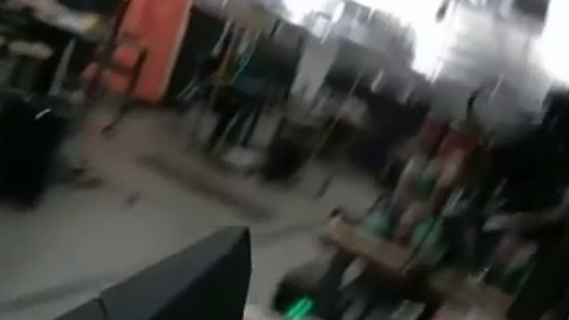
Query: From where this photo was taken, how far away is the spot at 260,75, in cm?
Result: Approximately 569.9 centimetres.
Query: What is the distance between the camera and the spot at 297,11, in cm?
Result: It's about 550.0 centimetres away.
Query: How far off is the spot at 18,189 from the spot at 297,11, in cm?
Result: About 300.4 centimetres, straight-line.
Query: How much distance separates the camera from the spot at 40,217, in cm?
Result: It's 345.5 centimetres away.
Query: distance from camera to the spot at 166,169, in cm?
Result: It's about 541.0 centimetres away.
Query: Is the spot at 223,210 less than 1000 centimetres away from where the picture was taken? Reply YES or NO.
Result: YES
